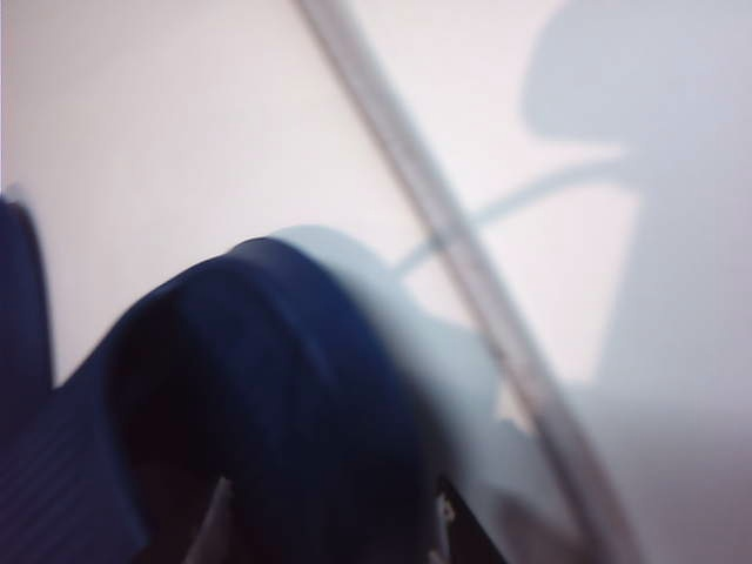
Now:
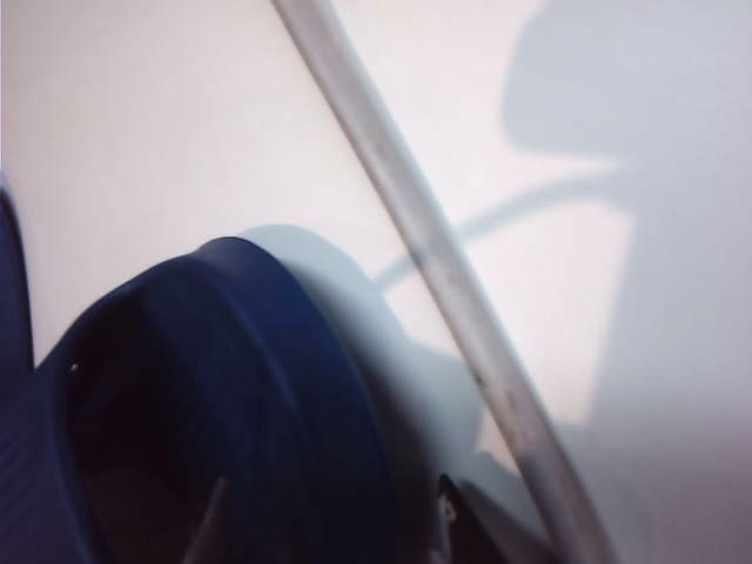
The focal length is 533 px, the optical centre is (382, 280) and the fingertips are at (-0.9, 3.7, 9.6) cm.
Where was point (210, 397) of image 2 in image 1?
[244, 390]
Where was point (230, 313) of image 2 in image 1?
[269, 305]
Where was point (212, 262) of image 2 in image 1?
[249, 261]
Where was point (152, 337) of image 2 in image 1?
[187, 334]
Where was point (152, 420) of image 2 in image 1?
[189, 412]
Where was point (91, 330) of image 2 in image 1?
[129, 330]
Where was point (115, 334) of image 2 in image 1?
[152, 333]
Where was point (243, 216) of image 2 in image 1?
[270, 219]
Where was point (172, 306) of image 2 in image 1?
[207, 303]
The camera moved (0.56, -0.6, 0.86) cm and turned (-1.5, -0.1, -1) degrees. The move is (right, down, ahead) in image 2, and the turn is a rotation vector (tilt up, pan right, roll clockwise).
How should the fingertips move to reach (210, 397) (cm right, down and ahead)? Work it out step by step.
In image 1: (244, 390)
Lens distortion: small
Without the rotation = (244, 390) rotated by (1.5, 0.1, 1) degrees = (244, 373)
Shift in x = 244 - 210 = 34 px
Pixels from centre = 244 - 382 = -138 px
Depth = (focal length * move right - pixels from centre * move ahead) / shift = (533 * 0.56 - (-138) * 0.86) / 34 = (298.48 - (-118.68)) / 34 = 417.16 / 34 = 12.3 cm
Right of the camera = (x - centre x) * depth / focal length = (210 - 382) * 12.3 / 533 = -4.0 cm
Down from the camera = (y - centre y) * depth / focal length = (397 - 280) * 12.3 / 533 = 2.7 cm
From the fingertips = (right, down, depth) - fingertips = (-4.0, 2.7, 12.3) - (-0.9, 3.7, 9.6) = (-3.1, -1.0, 2.7) cm
Between the fingers? no
